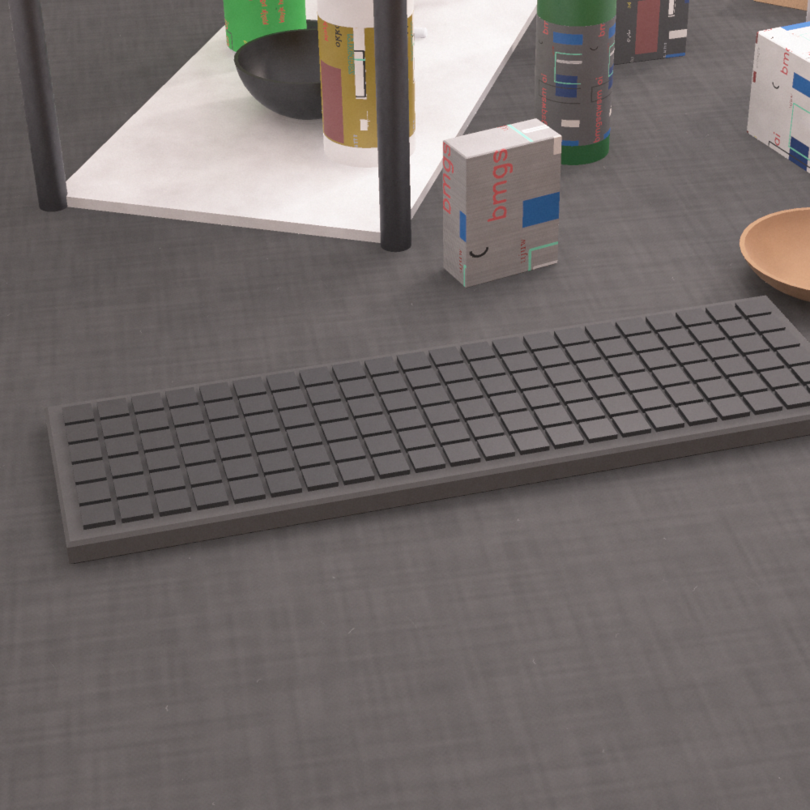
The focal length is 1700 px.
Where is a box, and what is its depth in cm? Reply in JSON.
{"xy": [500, 202], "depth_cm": 105.0}
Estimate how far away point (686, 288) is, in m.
1.066
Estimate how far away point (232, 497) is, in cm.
86.5
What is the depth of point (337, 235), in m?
1.131
